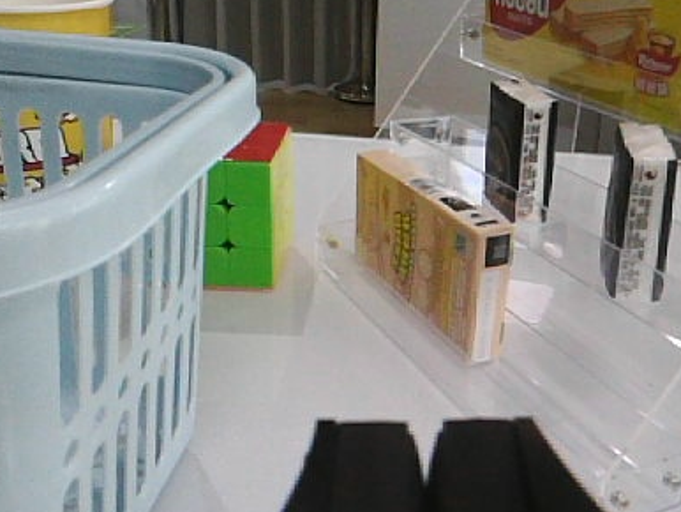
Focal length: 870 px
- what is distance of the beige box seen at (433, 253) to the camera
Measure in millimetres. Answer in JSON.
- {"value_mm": 506}
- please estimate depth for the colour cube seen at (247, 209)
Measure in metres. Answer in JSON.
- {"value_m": 0.560}
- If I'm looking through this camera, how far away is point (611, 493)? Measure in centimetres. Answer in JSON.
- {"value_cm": 40.0}
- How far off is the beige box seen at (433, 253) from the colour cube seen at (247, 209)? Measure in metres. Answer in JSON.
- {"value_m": 0.128}
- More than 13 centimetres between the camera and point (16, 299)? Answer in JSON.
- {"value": true}
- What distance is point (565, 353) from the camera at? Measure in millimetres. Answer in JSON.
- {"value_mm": 515}
